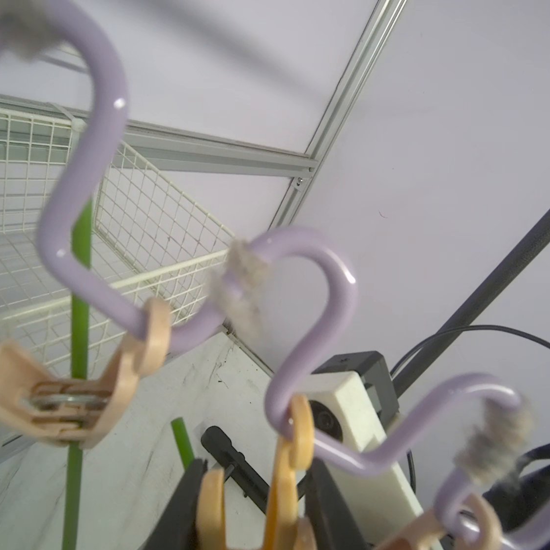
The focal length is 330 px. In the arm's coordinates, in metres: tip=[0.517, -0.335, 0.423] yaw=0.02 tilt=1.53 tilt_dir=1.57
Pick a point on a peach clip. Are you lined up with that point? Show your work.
Peach clip: pixel (282, 490)
Going straight down, the gripper lands at: (259, 477)
Offset right in the picture ≈ -0.003 m
Offset up in the picture ≈ -0.015 m
Picture right, in the arm's axes = (cos(yaw), sin(yaw)) = (cos(0.02), sin(0.02)) = (1.000, 0.020)
Picture up, in the arm's axes = (-sin(yaw), cos(yaw)) = (-0.020, 1.000)
Move = offset right * picture right + offset up * picture up = -0.003 * (1.000, 0.020) + (-0.015) * (-0.020, 1.000) = (-0.003, -0.015) m
Target = tip + move = (0.517, -0.335) + (-0.003, -0.015) = (0.514, -0.350) m
Length of the move = sqrt((-0.003)^2 + (-0.015)^2) = 0.015 m
Lined up (within 0.02 m)? 0.015 < 0.02, so yes
